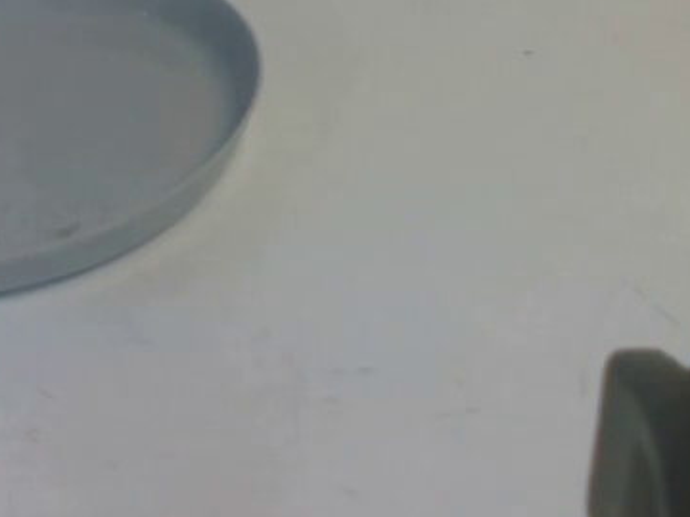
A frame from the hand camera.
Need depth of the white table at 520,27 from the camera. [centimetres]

Looks like 46.5 centimetres.

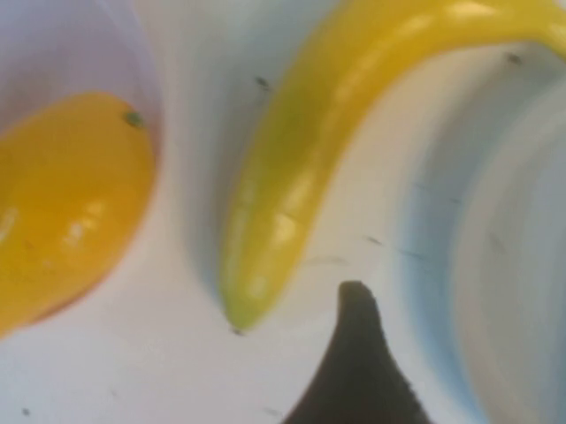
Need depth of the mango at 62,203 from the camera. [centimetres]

Looks like 19.3 centimetres.

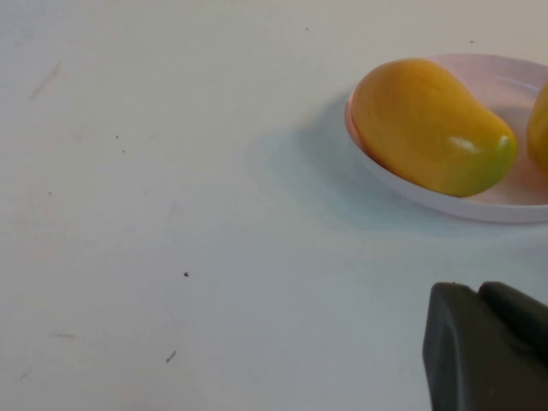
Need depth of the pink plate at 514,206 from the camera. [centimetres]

Looks like 28.4 centimetres.

